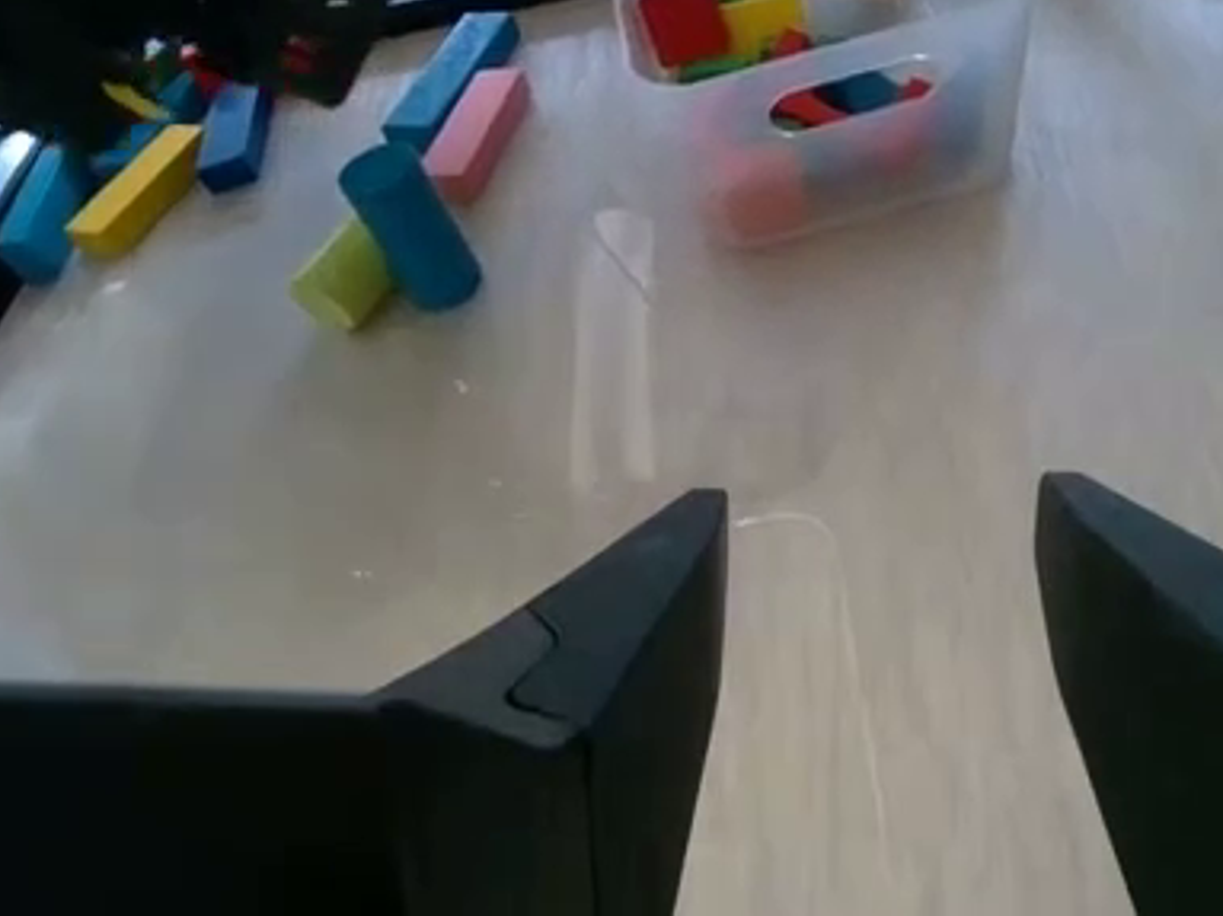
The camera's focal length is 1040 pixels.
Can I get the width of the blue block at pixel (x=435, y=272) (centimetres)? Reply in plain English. The physical width of the blue block at pixel (x=435, y=272) comes out to 2.8 centimetres.
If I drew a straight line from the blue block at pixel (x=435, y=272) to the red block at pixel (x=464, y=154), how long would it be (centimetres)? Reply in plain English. The Euclidean distance from the blue block at pixel (x=435, y=272) to the red block at pixel (x=464, y=154) measures 7.5 centimetres.
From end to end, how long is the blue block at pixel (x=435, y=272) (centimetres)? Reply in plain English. Along its longest axis, the blue block at pixel (x=435, y=272) measures 6.5 centimetres.
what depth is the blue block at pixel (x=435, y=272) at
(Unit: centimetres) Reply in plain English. The blue block at pixel (x=435, y=272) sits 38.9 centimetres from the camera.
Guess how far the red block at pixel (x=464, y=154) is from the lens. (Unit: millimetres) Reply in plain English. Measured from the camera, the red block at pixel (x=464, y=154) is 440 millimetres away.
